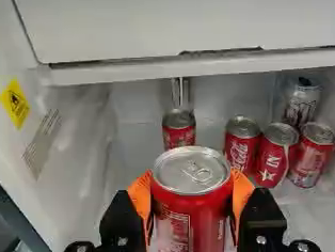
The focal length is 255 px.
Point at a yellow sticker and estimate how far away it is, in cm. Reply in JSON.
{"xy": [15, 104], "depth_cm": 20.1}
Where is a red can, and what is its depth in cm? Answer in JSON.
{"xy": [192, 238], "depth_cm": 14.6}
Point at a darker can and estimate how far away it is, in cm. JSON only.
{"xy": [302, 102], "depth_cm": 40.6}
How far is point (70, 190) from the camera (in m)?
0.30
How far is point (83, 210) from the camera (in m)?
0.34
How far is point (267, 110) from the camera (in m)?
0.63
